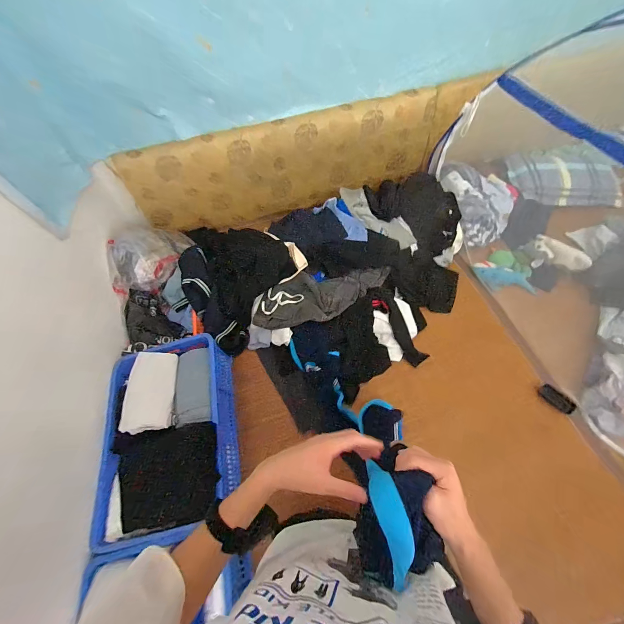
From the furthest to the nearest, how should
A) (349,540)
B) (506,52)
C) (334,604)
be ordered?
(506,52)
(349,540)
(334,604)

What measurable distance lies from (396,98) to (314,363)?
1260mm

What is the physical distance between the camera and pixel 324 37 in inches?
46.99

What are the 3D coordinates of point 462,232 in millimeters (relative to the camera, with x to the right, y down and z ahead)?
(746, -394, 1413)

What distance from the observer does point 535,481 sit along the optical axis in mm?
1034

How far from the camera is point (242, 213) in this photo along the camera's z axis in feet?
5.074

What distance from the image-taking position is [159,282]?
1.327 meters

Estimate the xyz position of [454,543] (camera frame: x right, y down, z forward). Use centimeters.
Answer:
(18.2, 29.5, 36.3)

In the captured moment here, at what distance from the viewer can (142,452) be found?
0.893 m

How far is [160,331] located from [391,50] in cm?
162.7

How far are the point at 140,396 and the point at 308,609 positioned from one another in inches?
37.95

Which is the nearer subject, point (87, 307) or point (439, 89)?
point (87, 307)

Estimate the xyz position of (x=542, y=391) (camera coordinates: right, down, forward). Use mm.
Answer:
(885, 306, 1098)

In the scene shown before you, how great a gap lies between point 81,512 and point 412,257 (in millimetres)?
1684

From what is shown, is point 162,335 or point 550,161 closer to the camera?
point 162,335

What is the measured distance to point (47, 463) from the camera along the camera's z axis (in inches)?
36.30

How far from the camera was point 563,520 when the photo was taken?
0.962 metres

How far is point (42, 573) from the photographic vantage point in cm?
90.2

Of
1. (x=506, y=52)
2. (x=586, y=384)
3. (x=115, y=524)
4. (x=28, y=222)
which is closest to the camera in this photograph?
(x=115, y=524)

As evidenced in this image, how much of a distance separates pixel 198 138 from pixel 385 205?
92.6 centimetres

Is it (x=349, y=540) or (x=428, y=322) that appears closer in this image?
(x=349, y=540)

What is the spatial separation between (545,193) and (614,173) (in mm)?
368

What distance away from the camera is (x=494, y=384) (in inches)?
46.25
